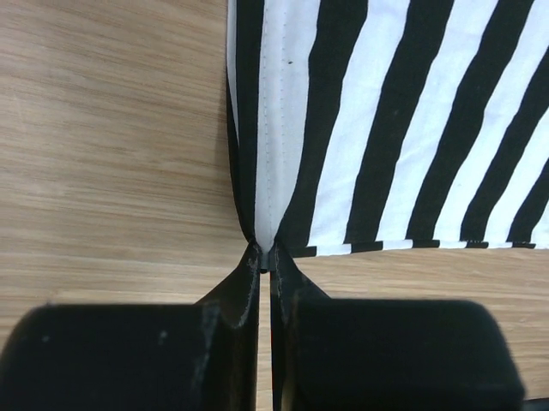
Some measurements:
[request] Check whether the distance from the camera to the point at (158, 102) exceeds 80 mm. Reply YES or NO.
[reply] YES
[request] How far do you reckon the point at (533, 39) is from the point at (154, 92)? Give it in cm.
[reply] Approximately 16.1 cm.
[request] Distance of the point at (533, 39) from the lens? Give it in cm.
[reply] Maybe 14.6 cm.
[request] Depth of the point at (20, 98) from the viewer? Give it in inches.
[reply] Depth: 4.3 in.
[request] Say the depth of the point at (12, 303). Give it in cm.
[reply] 14.2 cm, roughly.
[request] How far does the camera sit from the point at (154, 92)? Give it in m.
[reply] Close to 0.119 m.
